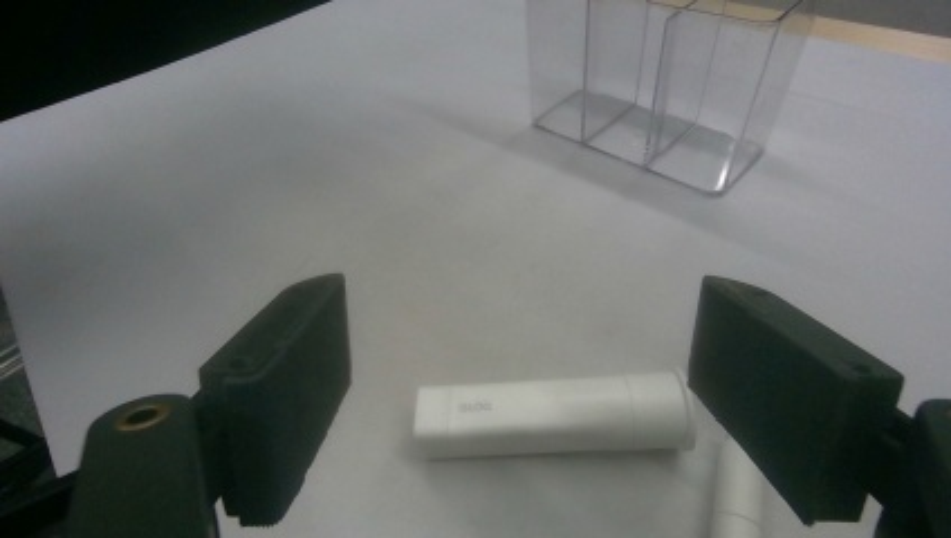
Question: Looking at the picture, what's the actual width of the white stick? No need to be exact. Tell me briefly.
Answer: I'd say 23 mm.

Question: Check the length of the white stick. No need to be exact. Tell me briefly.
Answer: It measures roughly 87 mm.

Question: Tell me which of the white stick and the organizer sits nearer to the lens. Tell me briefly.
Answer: Should be the white stick.

